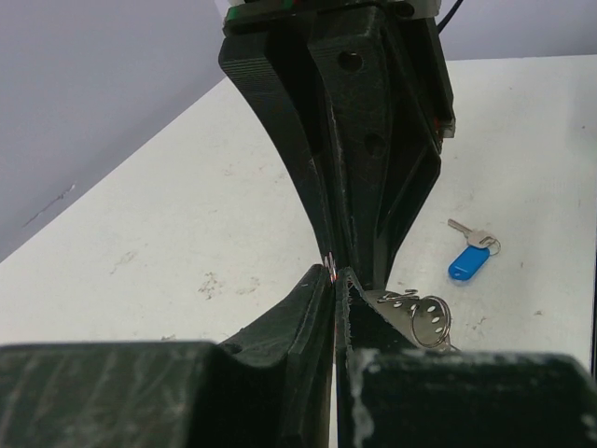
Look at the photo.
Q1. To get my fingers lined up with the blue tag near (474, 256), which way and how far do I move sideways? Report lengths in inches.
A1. right: 4.7 in

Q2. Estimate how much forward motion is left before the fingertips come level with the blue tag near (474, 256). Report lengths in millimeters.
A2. 136 mm

